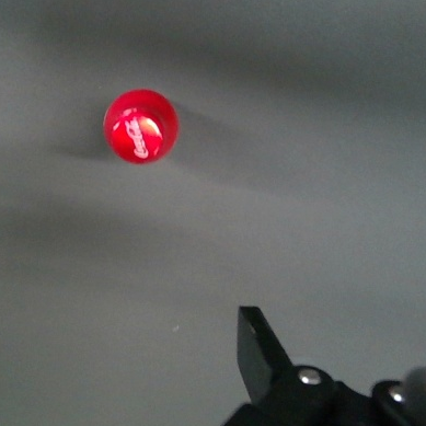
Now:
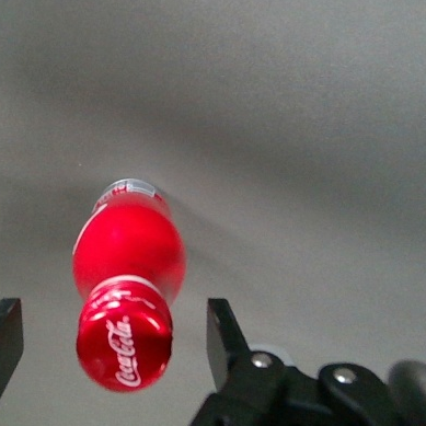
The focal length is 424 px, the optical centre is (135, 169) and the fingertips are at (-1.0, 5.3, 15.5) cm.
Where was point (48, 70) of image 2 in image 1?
[64, 19]
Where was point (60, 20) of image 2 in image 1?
out of view
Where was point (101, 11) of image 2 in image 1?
out of view
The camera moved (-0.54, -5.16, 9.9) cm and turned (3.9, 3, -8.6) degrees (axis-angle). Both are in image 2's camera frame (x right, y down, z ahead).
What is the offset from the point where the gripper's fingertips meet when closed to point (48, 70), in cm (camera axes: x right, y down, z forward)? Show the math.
Same point in image 1: (64, 19)
Lens distortion: small
With the camera's turn undone = (64, 19) rotated by (-3.9, -3, 8.6) degrees = (64, 39)
Disparity in y = 39 - 70 = -31 px
Pixels from centre = 39 - 169 = -130 px
Depth = (focal length · move down - pixels from centre · move ahead) / disparity = (424 · (-5.16) - (-130) · 9.9) / (-31) = (-2187.84 - (-1287)) / (-31) = -900.84 / (-31) = 29.1 cm
Right of the camera = (x - centre x) · depth / focal length = (48 - 135) · 29.1 / 424 = -6.0 cm
Down from the camera = (y - centre y) · depth / focal length = (70 - 169) · 29.1 / 424 = -6.8 cm
Offset = (right, down, depth) - fingertips = (-6.0, -6.8, 29.1) - (-1.0, 5.3, 15.5) = (-5.0, -12.1, 13.6) cm
Between the fingers? no
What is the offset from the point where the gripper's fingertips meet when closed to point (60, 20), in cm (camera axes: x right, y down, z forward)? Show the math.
Same point in image 1: out of view, so can't triangulate
Depth ≈ 28.6 cm
Right of the camera = (x - centre x) · depth / focal length = (60 - 135) · 28.6 / 424 = -5.1 cm
Down from the camera = (y - centre y) · depth / focal length = (20 - 169) · 28.6 / 424 = -10.1 cm
Offset = (right, down, depth) - fingertips = (-5.1, -10.1, 28.6) - (-1.0, 5.3, 15.5) = (-4.1, -15.4, 13.1) cm
Between the fingers? no
